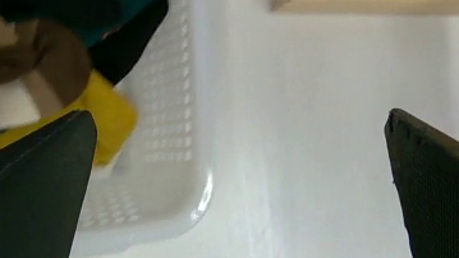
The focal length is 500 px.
left/right distance from the fingertips to the white basket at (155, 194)
a. 0.06 m right
b. 0.06 m left
b. 0.06 m left
Robot, how far forward along the tool axis is the white basket from your fingertips?
a. 0.08 m
b. 0.12 m
a. 0.08 m
